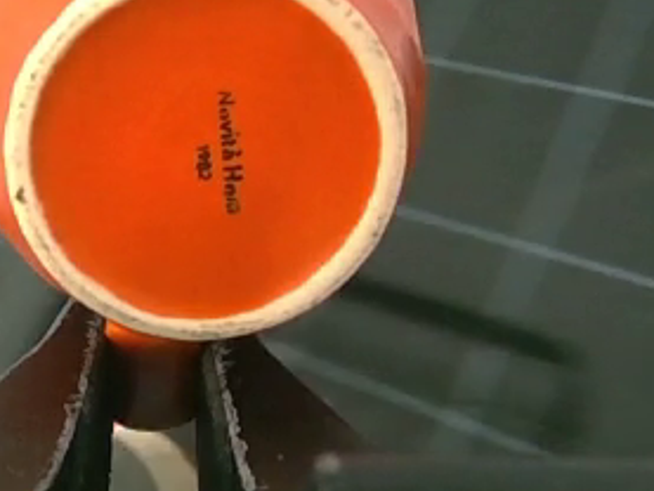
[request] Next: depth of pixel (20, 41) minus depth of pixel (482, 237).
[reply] around -0.476 m
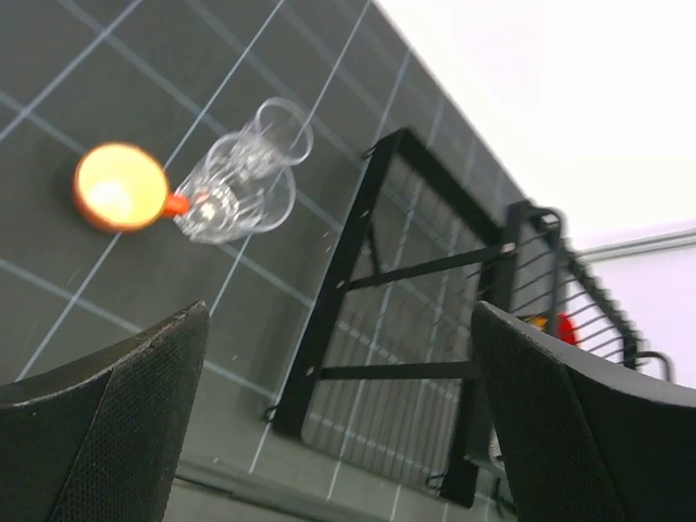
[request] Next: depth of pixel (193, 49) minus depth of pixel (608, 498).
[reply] around 0.362 m
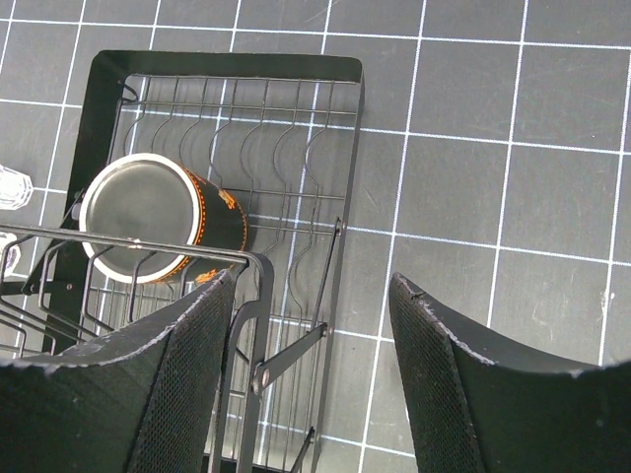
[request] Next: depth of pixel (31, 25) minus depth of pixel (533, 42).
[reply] around 0.097 m
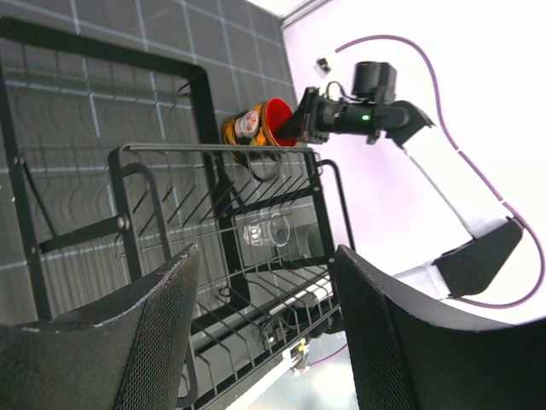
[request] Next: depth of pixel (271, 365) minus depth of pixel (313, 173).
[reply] around 0.221 m
